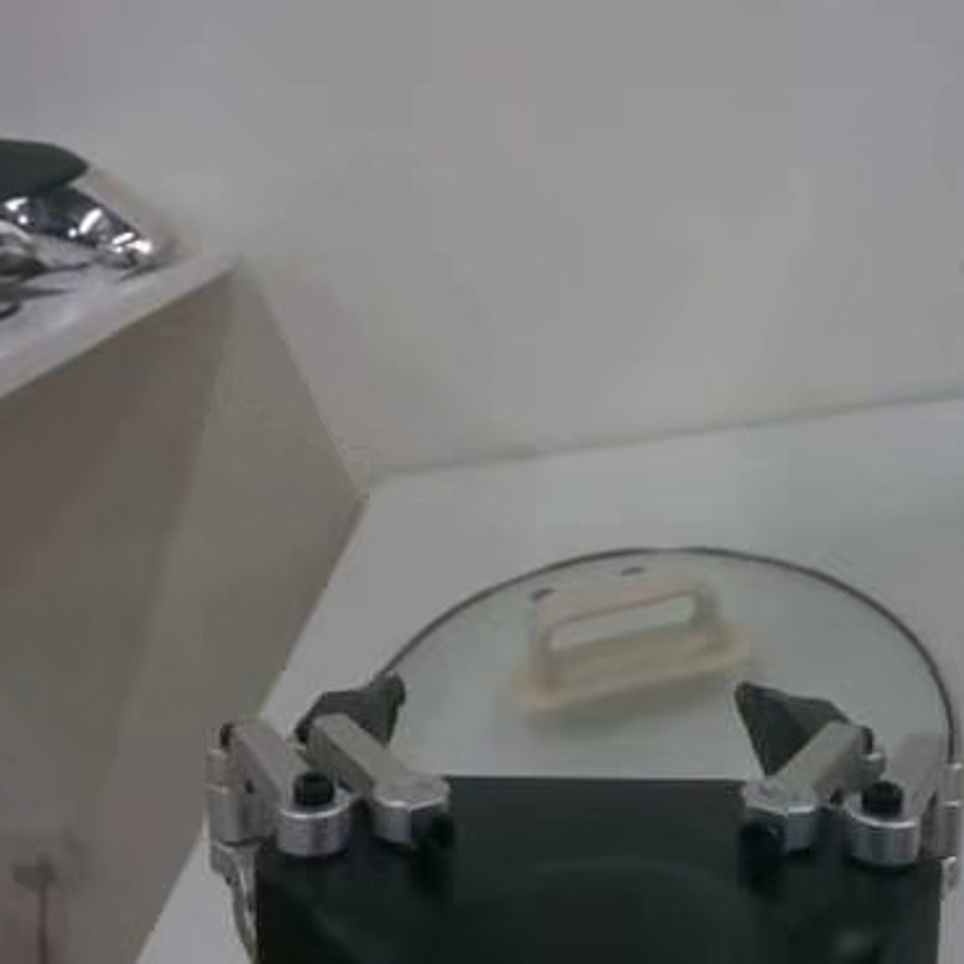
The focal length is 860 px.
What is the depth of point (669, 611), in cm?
40.4
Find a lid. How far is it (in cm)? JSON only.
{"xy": [574, 674], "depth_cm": 39.6}
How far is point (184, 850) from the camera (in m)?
0.931
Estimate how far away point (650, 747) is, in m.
0.392
